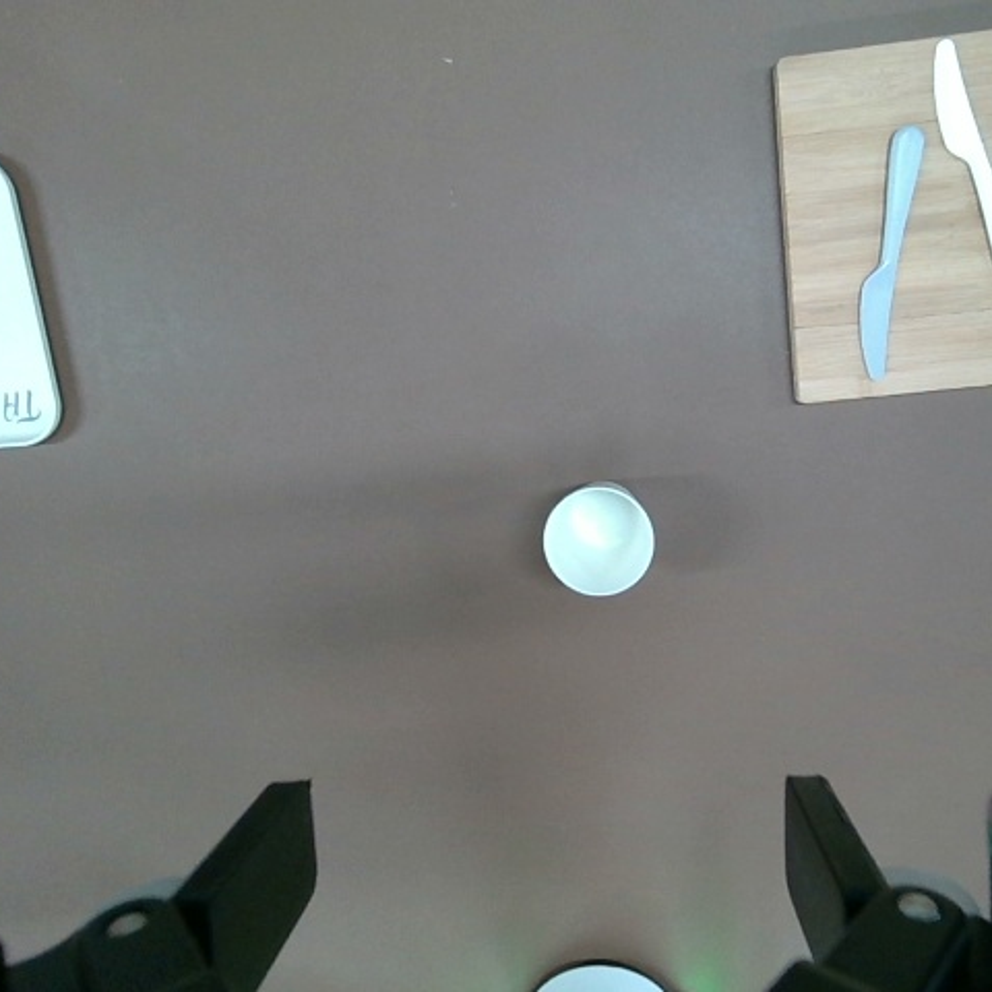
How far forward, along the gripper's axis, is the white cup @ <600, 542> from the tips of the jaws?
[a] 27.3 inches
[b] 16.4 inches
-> b
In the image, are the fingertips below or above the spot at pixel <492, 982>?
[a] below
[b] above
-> b
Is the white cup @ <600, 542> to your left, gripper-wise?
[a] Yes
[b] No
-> b
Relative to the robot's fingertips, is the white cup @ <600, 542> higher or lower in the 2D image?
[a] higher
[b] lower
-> a
